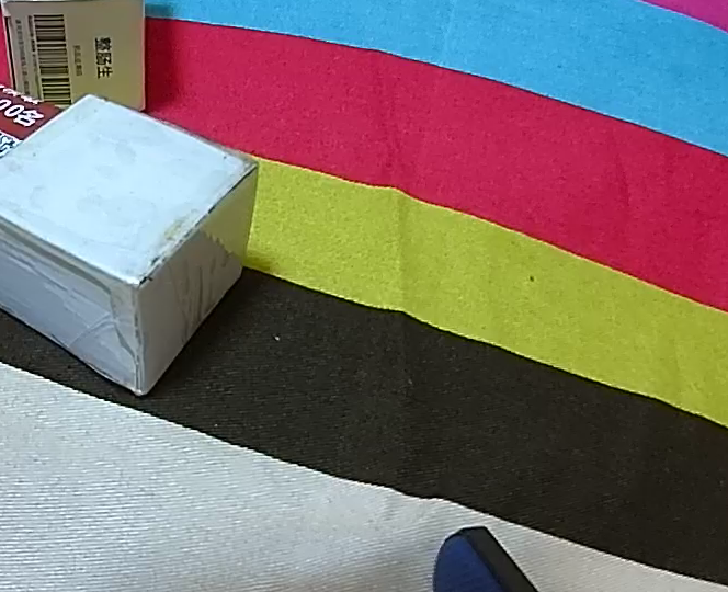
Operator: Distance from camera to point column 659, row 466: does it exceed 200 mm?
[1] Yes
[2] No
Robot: 2
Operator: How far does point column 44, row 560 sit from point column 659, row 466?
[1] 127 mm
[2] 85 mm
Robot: 1
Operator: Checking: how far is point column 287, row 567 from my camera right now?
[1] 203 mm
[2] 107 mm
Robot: 2
